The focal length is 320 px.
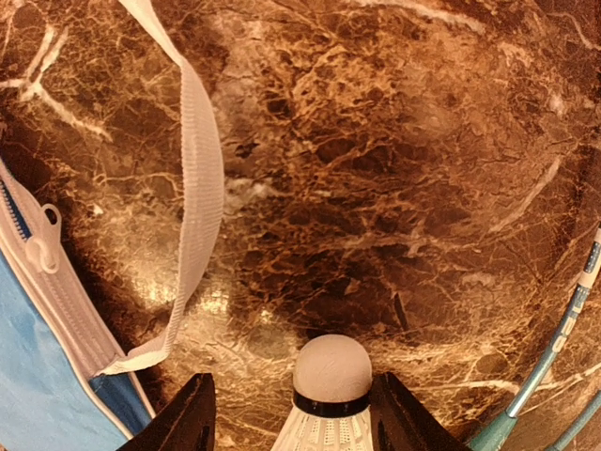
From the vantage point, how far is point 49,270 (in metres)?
0.089

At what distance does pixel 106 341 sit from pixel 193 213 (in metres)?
0.072

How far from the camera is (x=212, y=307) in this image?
0.360 ft

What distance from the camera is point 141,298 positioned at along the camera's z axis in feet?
0.362

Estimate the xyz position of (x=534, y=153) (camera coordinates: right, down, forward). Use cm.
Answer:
(8.6, -2.6, 9.0)

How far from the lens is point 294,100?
90mm

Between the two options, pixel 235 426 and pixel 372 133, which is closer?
pixel 372 133

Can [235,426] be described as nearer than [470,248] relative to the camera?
No

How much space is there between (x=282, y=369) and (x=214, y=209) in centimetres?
6.9

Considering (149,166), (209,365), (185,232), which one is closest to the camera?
(185,232)

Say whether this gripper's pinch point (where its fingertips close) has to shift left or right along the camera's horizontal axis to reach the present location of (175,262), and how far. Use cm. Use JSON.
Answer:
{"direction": "left", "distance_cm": 4.0}

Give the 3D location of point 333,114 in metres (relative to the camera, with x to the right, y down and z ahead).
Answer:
(0.012, -0.033, 0.091)

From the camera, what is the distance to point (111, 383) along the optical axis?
9.8cm

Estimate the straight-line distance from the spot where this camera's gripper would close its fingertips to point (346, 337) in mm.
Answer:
27

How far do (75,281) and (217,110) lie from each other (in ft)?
0.265

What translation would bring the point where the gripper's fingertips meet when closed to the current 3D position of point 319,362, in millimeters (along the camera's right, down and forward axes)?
(9, -8, 4)

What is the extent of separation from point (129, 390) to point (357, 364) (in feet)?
0.290

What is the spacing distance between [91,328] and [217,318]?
0.049m

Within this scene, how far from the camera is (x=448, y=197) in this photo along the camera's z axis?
0.315 feet

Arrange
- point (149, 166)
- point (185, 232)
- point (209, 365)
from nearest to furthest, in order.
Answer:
point (185, 232), point (149, 166), point (209, 365)

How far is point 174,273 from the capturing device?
0.107m

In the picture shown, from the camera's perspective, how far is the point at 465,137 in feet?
0.297

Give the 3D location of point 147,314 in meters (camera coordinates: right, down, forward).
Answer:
(-0.055, 0.034, 0.112)

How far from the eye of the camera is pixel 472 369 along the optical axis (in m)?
0.114

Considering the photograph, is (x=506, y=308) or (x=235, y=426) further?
(x=235, y=426)

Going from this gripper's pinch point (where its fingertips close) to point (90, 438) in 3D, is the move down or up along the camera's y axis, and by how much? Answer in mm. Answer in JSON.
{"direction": "down", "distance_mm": 48}

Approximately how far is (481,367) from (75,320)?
16.3cm
